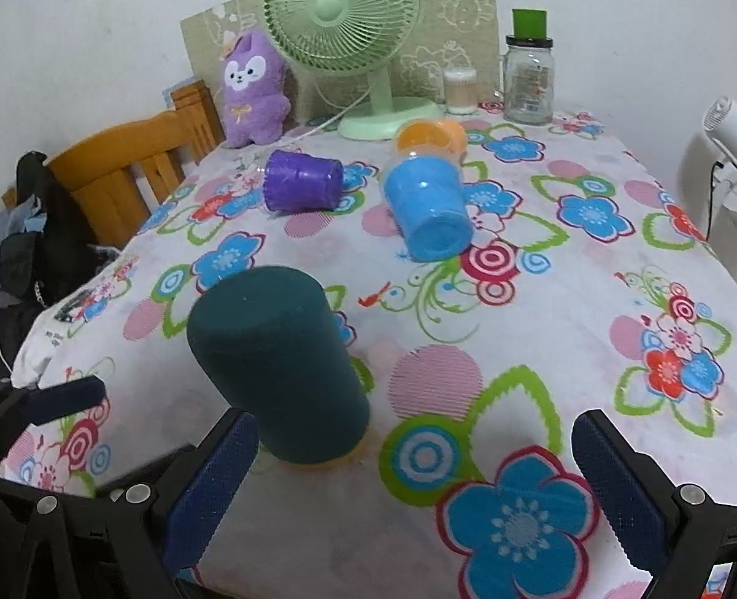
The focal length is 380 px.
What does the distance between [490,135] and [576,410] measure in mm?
426

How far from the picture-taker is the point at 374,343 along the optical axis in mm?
263

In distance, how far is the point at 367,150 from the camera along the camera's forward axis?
51.1 cm

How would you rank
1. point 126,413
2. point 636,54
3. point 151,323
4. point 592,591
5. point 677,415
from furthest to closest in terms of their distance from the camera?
point 636,54, point 151,323, point 126,413, point 677,415, point 592,591

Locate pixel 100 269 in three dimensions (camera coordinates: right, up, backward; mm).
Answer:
(-789, 89, -900)

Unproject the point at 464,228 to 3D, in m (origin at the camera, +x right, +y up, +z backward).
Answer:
(0.075, 0.056, -0.286)

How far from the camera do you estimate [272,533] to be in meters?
0.180

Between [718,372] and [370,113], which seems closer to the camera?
[718,372]

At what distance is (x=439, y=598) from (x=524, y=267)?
24.6cm

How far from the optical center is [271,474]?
0.206 m

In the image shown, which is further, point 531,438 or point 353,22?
point 353,22

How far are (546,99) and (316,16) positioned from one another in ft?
1.159

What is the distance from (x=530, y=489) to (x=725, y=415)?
149 millimetres

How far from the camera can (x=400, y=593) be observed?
0.146 meters

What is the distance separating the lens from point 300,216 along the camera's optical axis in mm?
406

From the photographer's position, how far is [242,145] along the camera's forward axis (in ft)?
2.110

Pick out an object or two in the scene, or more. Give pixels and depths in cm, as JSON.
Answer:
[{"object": "dark teal cup", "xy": [277, 364], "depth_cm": 14.1}, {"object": "purple cup", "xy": [302, 181], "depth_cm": 37.3}, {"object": "green desk fan", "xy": [341, 8], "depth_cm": 36.4}]

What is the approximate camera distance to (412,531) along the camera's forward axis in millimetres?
168
